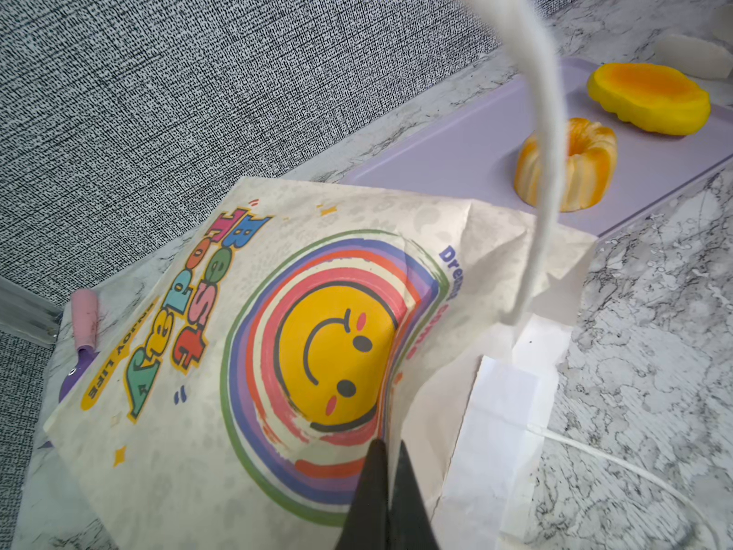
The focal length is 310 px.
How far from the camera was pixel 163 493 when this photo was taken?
5.05 inches

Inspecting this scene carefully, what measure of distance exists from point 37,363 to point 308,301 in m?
0.56

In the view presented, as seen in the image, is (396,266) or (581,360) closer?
(396,266)

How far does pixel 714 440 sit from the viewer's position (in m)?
0.17

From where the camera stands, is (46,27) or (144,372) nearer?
(144,372)

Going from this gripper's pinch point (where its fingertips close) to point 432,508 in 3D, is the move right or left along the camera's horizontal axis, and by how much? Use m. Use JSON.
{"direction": "right", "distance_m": 0.039}

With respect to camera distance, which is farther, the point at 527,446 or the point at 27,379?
the point at 27,379

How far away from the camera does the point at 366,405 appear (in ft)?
0.36

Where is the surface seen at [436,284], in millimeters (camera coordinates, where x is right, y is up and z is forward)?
(29, -4, 121)

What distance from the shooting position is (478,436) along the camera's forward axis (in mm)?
213

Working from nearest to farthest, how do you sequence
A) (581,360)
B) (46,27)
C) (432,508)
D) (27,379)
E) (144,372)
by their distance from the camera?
(144,372) < (432,508) < (581,360) < (46,27) < (27,379)

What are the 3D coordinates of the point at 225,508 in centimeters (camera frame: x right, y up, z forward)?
(-5.2, -8.1, 11.5)

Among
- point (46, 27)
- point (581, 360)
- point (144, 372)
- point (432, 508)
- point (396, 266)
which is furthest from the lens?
point (46, 27)

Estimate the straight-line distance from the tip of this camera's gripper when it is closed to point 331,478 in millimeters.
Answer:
22

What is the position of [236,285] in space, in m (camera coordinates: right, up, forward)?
(-0.066, -0.006, 0.162)

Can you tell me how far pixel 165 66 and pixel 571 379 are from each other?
544 millimetres

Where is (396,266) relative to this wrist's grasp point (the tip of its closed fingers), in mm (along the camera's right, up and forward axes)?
(8, 56, 34)

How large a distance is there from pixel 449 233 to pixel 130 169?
49.7cm

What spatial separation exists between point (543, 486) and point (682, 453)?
8.6 centimetres

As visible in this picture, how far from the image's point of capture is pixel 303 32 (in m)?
0.44

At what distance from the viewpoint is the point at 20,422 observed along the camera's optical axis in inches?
15.52

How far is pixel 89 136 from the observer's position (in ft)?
1.35

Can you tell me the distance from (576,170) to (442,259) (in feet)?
0.78

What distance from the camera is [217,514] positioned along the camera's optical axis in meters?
0.12

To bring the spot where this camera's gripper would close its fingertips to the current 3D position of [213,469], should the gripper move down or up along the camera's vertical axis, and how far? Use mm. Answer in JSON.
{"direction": "down", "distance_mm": 18}

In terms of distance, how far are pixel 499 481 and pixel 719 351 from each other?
0.18m

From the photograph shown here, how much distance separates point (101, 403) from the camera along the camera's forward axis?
0.17 meters
